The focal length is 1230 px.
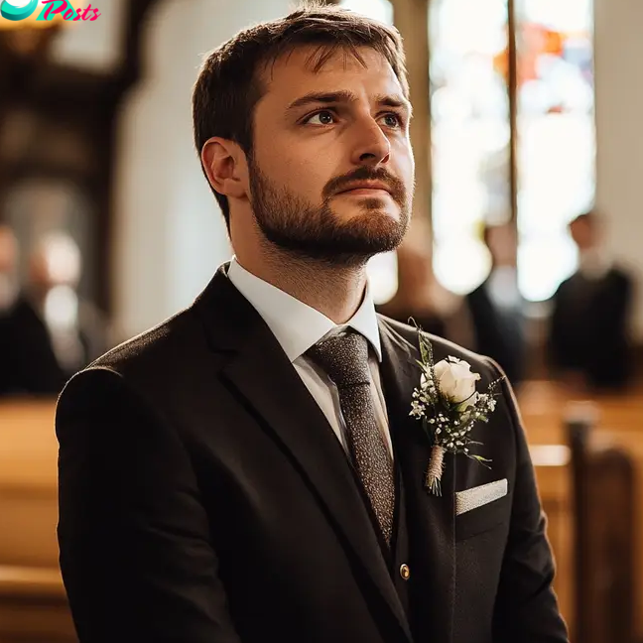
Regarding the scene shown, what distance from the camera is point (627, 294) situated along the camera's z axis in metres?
8.56

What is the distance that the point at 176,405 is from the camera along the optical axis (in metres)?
1.45

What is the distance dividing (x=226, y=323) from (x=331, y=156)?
25cm

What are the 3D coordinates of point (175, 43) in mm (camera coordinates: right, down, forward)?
(-1183, -2249, 10016)

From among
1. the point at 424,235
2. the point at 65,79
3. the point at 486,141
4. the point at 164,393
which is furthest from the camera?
the point at 486,141

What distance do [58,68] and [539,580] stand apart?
8096mm

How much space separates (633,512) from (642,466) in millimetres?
1414

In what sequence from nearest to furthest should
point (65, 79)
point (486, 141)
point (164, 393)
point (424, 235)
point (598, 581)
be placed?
point (164, 393) < point (598, 581) < point (424, 235) < point (65, 79) < point (486, 141)

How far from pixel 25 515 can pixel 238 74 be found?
2.38 meters

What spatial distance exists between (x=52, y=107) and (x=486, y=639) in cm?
830

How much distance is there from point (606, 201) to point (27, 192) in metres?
4.67

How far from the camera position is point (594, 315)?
855cm

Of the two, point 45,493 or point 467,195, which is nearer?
point 45,493

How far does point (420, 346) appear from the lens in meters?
1.70

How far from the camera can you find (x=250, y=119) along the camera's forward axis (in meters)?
1.55

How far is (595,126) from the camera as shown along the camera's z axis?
34.0 ft

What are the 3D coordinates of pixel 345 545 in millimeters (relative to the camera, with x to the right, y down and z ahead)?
(29, 265, 1455)

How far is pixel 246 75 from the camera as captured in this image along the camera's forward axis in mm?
1561

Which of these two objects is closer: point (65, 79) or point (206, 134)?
point (206, 134)

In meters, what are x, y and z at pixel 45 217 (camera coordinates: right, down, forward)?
(-2.09, -0.78, 9.35)

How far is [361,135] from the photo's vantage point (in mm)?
1503

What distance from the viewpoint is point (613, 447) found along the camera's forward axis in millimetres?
3418

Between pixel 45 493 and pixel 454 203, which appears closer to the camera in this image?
pixel 45 493
